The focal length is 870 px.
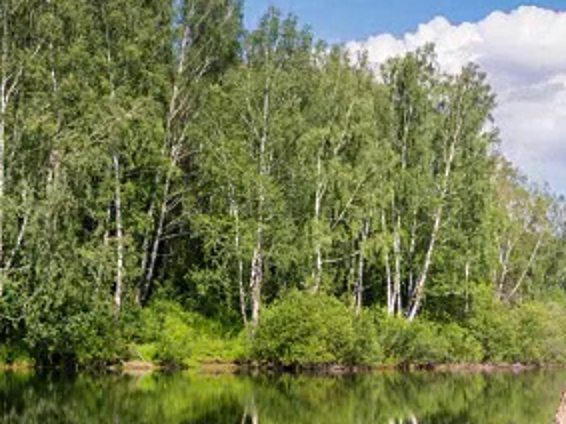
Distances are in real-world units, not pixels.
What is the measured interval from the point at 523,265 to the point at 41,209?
49.4 m

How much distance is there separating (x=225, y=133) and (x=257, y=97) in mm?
2464

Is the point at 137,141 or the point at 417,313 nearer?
the point at 137,141

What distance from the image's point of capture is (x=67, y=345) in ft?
123

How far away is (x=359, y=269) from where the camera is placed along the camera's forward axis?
166ft

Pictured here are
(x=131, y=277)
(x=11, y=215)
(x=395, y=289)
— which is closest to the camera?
(x=11, y=215)

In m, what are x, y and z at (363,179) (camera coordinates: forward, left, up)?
(47.68, -4.22, 1.79)

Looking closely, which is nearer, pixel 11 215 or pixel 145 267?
pixel 11 215

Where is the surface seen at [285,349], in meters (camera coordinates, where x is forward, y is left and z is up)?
(42.12, -0.05, -6.53)

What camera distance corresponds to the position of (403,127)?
5418cm

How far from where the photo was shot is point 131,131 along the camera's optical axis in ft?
136

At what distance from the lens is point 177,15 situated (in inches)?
1830

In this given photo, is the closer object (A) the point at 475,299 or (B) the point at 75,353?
(B) the point at 75,353

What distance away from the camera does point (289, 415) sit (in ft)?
80.6

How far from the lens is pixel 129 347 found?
132 feet

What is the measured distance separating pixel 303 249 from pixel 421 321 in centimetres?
1098

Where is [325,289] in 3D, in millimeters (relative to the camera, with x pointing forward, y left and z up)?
(47057, -2166, -4078)

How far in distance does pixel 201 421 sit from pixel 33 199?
17.0m

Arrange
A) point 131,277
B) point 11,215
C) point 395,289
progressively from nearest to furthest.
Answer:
point 11,215, point 131,277, point 395,289

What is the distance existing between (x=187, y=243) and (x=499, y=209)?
75.2 feet

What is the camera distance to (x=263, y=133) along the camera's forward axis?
147 feet

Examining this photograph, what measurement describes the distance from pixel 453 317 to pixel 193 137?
2128 cm

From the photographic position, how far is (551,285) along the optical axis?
83.2 meters
